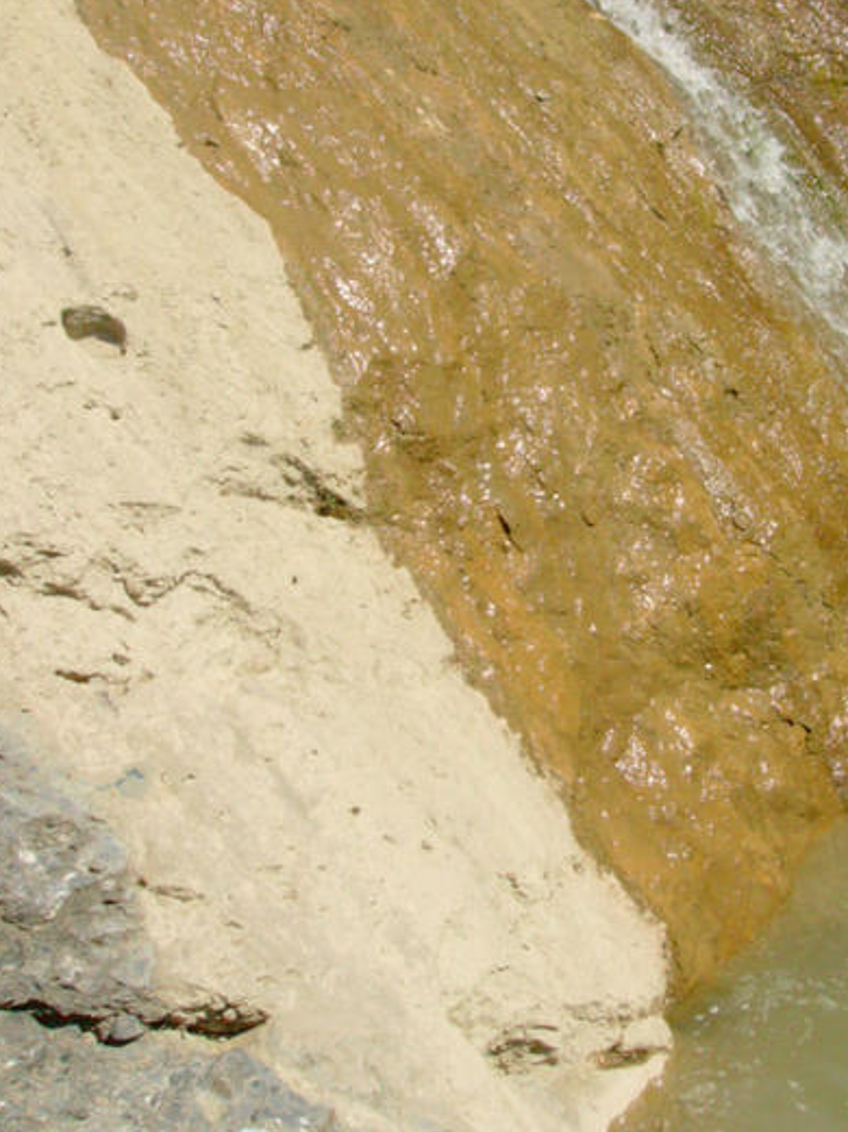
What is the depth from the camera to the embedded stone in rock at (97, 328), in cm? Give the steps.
Edges: (59, 317), (127, 334)
Physical span parallel to the image plane ≈ 17.8 cm
Span in the image = √((127 − 59)² + (334 − 317)²) = 70 px
Focal length ≈ 1420 px
Depth = focal length × physical span / span in the image = 1420 × 17.8 / 70 = 361.1 cm
